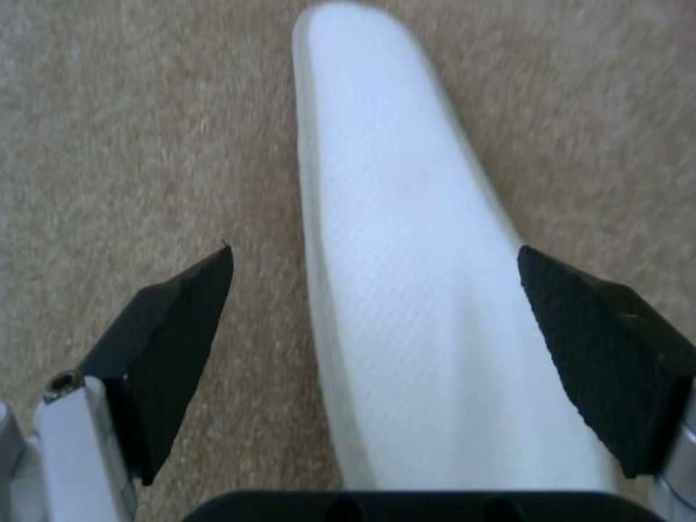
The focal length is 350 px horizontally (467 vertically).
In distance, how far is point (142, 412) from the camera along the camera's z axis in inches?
2.84

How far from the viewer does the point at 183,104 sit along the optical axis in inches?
8.53

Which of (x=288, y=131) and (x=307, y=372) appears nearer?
(x=307, y=372)

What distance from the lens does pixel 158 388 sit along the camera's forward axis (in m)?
0.078

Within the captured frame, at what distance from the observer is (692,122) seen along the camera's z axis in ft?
0.688

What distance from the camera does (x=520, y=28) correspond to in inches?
9.29

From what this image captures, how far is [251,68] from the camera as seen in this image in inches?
8.88

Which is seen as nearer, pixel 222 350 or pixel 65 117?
pixel 222 350

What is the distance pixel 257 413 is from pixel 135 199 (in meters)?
0.116

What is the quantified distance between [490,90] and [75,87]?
0.264m

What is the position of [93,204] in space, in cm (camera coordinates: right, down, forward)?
(-14.2, -2.4, 19.4)

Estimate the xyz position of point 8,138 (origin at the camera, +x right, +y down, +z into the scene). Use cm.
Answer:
(-20.4, -5.5, 20.9)

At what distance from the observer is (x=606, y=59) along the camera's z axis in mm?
227

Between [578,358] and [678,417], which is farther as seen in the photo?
[578,358]

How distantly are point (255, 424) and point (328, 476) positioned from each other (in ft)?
0.120

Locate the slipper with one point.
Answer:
[405,291]

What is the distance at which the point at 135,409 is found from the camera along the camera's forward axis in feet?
0.232

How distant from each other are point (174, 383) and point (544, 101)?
231mm
